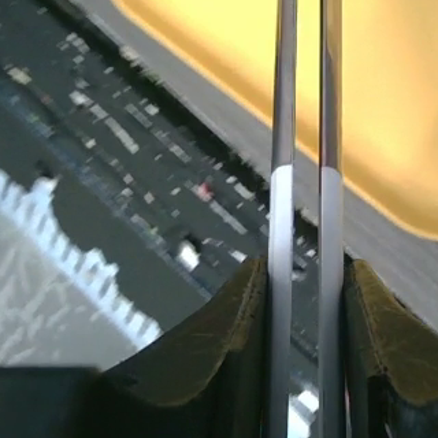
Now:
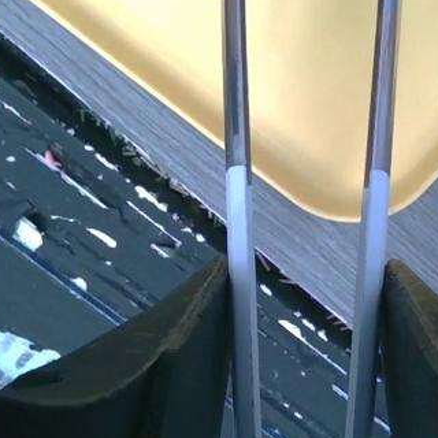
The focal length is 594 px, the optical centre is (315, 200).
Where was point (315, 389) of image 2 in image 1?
hidden
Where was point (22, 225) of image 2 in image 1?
[185, 247]
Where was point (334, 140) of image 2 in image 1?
[435, 162]
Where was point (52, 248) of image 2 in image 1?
[205, 268]
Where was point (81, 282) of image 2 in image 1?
hidden
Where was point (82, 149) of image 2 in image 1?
[225, 181]
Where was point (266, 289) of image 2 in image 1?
hidden
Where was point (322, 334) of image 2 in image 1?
out of view
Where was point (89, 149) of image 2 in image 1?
[231, 181]
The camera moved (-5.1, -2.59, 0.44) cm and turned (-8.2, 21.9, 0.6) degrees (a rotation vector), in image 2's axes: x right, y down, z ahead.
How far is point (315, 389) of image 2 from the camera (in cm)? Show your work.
Same point in image 1: hidden, so can't triangulate
Depth by eye ≈ 27.8 cm
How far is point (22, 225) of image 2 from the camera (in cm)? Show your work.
Same point in image 1: (185, 247)
Lens distortion: small
Corrected for the turn = (185, 247) rotated by (8.2, -21.9, -0.6) degrees = (-89, 164)
Parallax in x = -89 − 22 = -111 px
Pixels from centre = -89 − 315 = -404 px
Depth = (focal length × move right − pixels from centre × move ahead) ÷ parallax = (594 × (-5.1) − (-404) × 0.44) ÷ (-111) = (-3029.4 − (-177.76)) ÷ (-111) = -2851.64 ÷ (-111) = 25.7 cm
